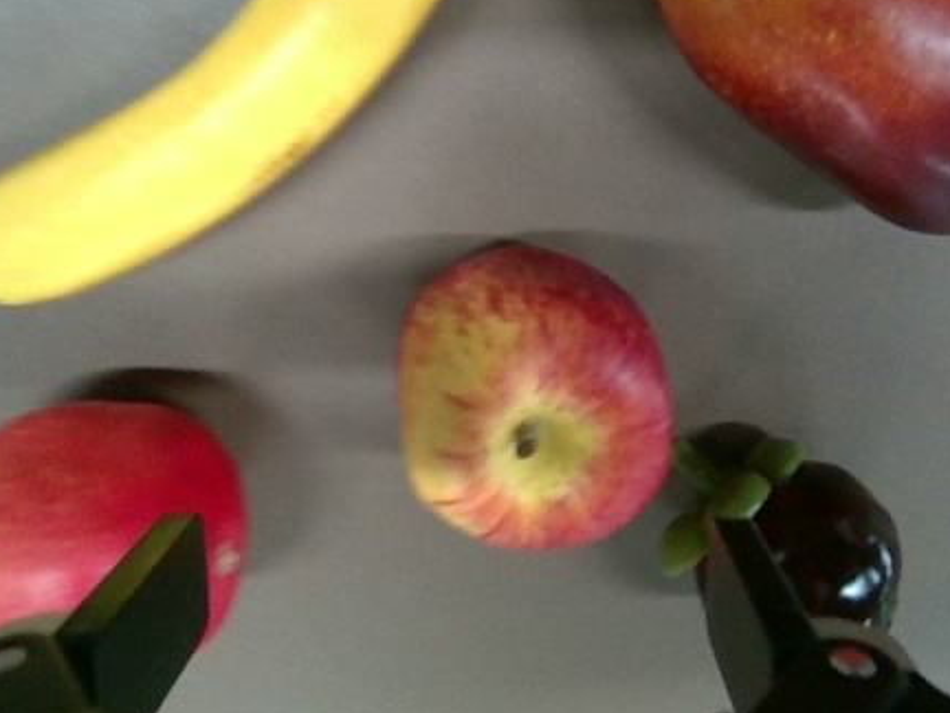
> Compute the left/right, up/down and forward/back components of the move to the apple seen at x=535, y=397, in the hand frame.
right 16 mm, up 24 mm, forward 32 mm
> How far forward along the gripper's axis does the crowding pinkish fruit seen at x=64, y=516 sit relative to the gripper's fingertips?
32 mm
> To get my fingers lined up with the crowding pinkish fruit seen at x=64, y=516, which way and how far do I move sideways?
left 93 mm
